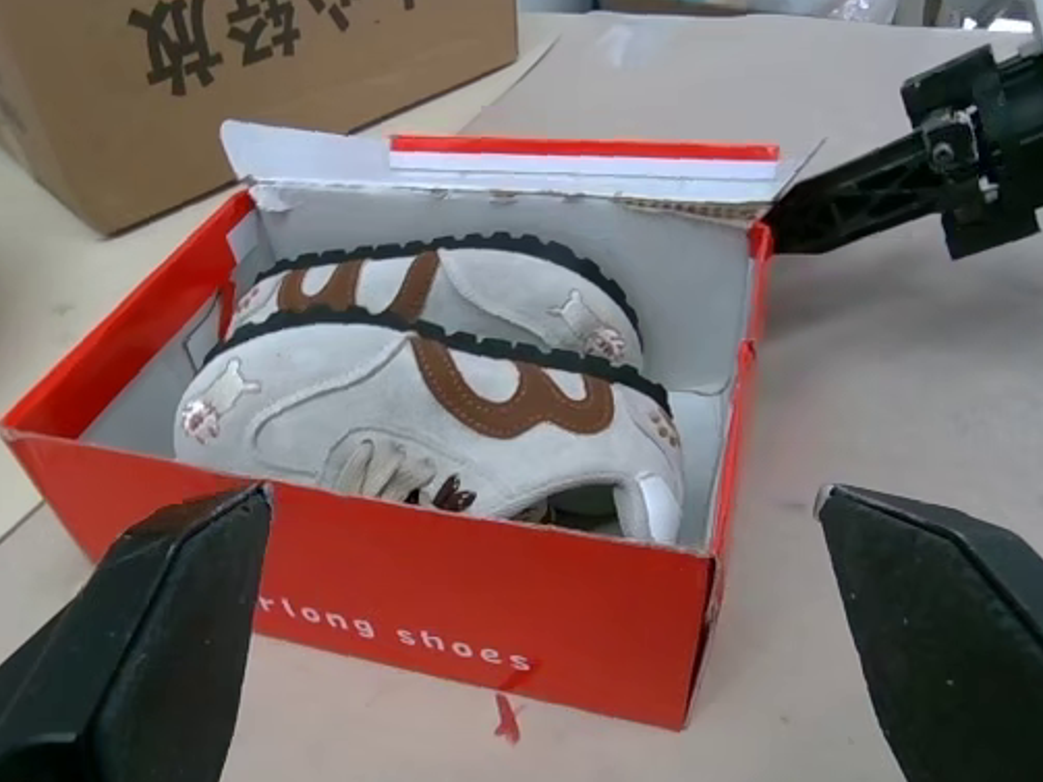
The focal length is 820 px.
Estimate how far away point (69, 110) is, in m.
0.432
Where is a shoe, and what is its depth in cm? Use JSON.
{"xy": [359, 403], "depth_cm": 24.5}
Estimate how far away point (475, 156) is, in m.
0.301
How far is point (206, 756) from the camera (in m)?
0.079
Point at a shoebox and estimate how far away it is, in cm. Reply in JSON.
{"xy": [585, 621], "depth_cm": 20.8}
